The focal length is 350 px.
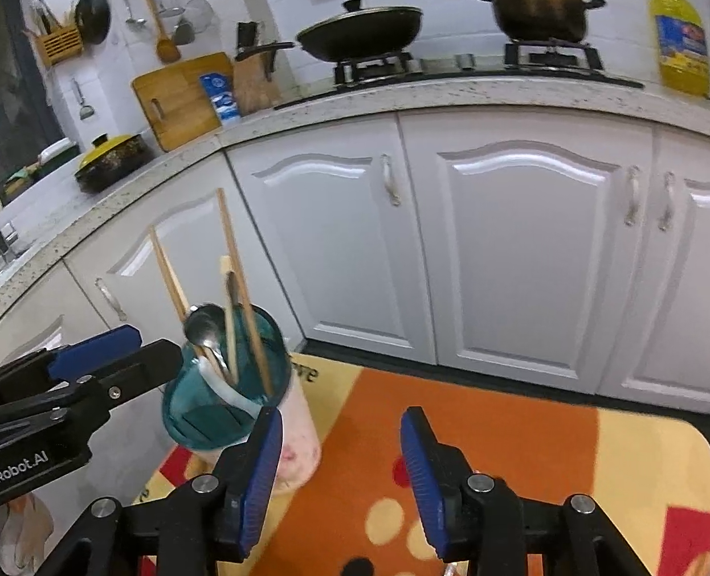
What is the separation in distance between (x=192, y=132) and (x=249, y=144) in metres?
0.380

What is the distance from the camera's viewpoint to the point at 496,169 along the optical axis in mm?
549

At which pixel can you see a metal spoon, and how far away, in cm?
[205, 325], 28.2 cm

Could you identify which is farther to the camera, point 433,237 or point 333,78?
point 333,78

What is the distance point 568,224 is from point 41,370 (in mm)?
699

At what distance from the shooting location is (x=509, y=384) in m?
0.851

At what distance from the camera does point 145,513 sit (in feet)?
0.208

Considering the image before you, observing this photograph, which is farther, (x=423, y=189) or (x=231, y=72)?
(x=231, y=72)

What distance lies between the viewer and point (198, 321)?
27.7 cm

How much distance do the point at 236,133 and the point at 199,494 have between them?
0.799 m

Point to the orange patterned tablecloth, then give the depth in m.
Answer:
(533, 465), 0.251 m

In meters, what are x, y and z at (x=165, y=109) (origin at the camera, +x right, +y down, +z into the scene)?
(-0.566, -0.572, 0.871)

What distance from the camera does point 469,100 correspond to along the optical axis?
0.476 m

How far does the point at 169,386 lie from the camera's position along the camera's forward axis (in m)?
0.267

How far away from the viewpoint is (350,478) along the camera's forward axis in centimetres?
28.8

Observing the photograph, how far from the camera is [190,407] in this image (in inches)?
10.57

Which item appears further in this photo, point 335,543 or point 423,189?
point 423,189

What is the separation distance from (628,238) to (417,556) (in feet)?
1.955

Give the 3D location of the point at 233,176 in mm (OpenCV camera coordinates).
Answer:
(-304, -293, 831)
